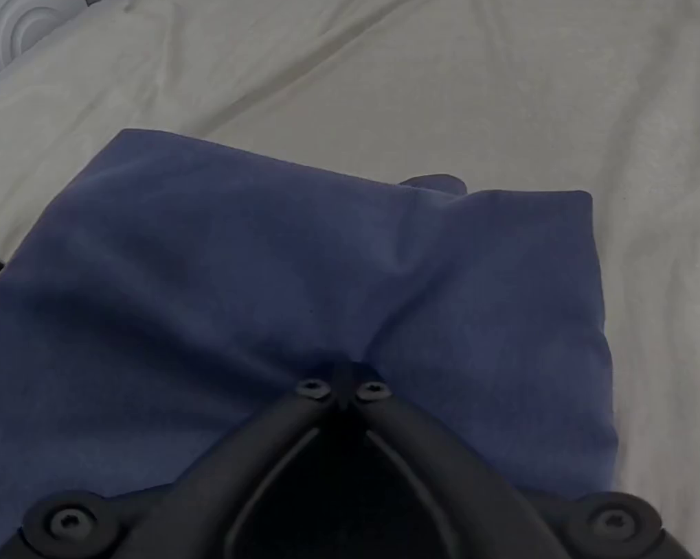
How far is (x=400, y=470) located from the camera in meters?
0.072

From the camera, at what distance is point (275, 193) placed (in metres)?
0.150

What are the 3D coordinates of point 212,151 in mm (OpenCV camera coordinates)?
(-64, -57, 165)

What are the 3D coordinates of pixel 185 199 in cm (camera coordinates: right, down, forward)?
(-6.8, -3.1, 15.0)

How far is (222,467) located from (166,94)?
32.3cm

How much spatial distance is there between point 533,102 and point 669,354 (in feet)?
0.536

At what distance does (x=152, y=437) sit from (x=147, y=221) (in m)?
0.084

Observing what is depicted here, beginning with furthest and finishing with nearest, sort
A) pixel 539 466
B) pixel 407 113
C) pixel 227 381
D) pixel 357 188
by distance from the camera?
pixel 407 113 → pixel 357 188 → pixel 227 381 → pixel 539 466

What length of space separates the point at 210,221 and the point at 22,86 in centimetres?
68.6

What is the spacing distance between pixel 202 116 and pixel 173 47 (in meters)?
0.200

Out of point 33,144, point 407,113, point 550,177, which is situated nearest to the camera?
point 550,177

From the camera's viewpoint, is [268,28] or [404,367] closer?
[404,367]

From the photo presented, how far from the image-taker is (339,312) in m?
0.132

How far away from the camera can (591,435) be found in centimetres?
10.3

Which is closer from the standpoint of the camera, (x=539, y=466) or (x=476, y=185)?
(x=539, y=466)

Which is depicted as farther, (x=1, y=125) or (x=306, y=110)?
(x=1, y=125)

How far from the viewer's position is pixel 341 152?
208 millimetres

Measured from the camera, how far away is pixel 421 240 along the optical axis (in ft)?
0.461

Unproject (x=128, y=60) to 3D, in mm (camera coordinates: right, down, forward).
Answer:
(-274, -254, 372)

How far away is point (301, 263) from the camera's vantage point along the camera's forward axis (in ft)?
0.454

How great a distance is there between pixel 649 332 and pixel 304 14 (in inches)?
15.65

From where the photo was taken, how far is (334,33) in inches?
11.61

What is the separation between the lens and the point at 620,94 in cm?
19.1
